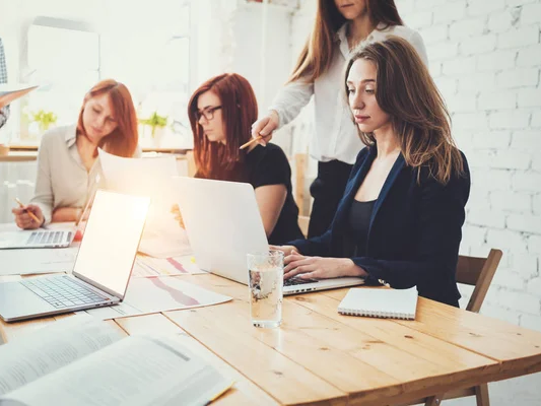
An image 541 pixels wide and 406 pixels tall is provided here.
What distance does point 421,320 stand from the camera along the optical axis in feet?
3.16

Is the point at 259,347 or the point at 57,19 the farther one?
the point at 57,19

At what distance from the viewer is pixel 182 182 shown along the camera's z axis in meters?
1.29

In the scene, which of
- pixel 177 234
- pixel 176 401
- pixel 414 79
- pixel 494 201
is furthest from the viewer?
pixel 494 201

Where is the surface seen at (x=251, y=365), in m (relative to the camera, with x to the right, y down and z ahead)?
(-0.03, 0.21, 0.75)

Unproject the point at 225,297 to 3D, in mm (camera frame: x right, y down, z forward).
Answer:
(-86, 182, 1093)

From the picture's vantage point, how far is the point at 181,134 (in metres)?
3.66

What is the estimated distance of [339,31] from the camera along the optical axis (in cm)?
198

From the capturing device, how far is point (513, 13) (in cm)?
244

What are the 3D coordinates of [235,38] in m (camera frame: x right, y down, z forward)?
(-0.22, -1.04, 3.61)

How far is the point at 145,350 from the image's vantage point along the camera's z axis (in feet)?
2.26

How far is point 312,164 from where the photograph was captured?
3.64 m

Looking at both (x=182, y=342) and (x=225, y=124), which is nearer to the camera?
(x=182, y=342)

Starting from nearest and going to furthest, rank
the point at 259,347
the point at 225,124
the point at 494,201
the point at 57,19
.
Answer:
the point at 259,347, the point at 225,124, the point at 494,201, the point at 57,19

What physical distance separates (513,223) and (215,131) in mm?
1365

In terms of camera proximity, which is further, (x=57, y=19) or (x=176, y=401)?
(x=57, y=19)

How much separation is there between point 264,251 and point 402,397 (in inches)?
19.1

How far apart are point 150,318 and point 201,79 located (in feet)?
9.36

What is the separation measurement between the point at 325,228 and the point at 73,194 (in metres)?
1.01

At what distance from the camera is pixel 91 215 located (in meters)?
1.32

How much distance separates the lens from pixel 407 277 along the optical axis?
122 centimetres

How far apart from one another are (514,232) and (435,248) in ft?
4.55

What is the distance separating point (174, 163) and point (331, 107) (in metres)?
0.66
